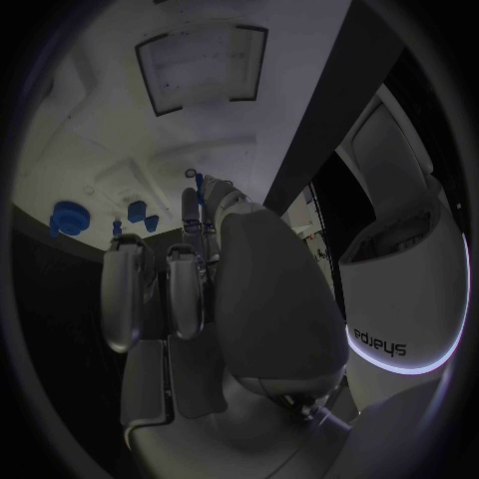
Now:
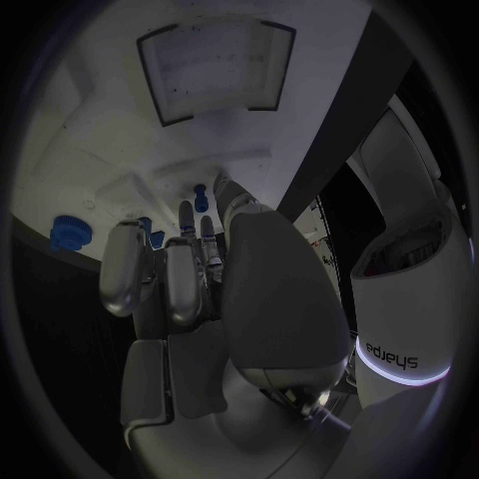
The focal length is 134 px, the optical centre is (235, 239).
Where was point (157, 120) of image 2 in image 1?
[151, 111]
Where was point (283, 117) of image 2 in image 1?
[266, 106]
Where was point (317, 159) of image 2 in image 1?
[303, 147]
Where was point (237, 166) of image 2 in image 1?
[224, 152]
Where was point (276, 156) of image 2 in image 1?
[262, 143]
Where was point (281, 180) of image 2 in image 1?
[269, 167]
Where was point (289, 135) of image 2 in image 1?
[273, 123]
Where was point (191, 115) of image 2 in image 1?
[181, 106]
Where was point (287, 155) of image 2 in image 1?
[273, 142]
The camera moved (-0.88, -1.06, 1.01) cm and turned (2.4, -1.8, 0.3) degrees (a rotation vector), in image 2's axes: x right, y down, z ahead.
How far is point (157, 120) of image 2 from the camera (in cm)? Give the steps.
In image 1: (151, 111)
Lens distortion: too large to triangulate
Estimated depth ≈ 6.5 cm
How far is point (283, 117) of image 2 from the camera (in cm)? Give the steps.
In image 1: (266, 106)
Lens distortion: too large to triangulate
Estimated depth ≈ 8.4 cm
